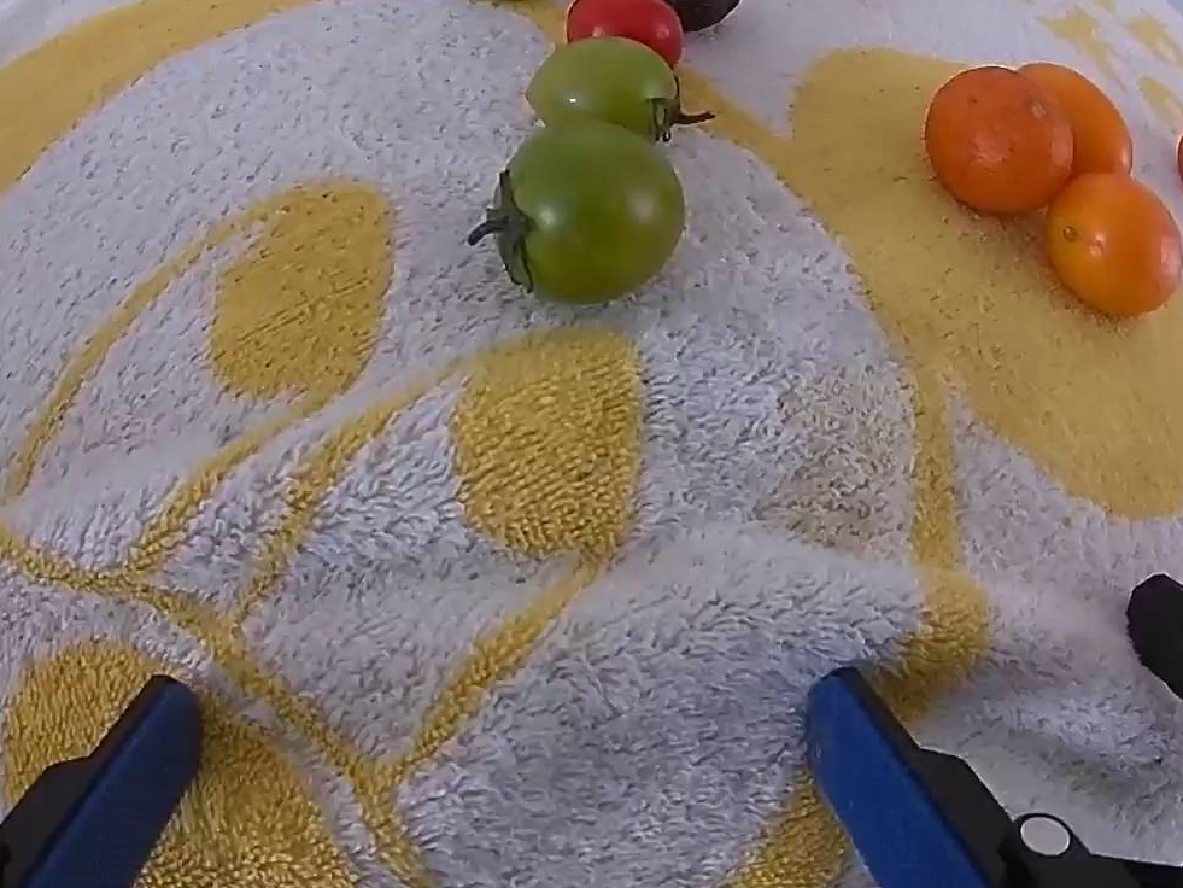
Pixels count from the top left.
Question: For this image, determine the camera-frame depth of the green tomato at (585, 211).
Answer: 11.6 cm

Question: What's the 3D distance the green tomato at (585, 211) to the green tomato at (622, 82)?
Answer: 4.5 cm

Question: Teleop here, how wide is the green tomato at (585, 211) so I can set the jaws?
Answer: 3.2 cm

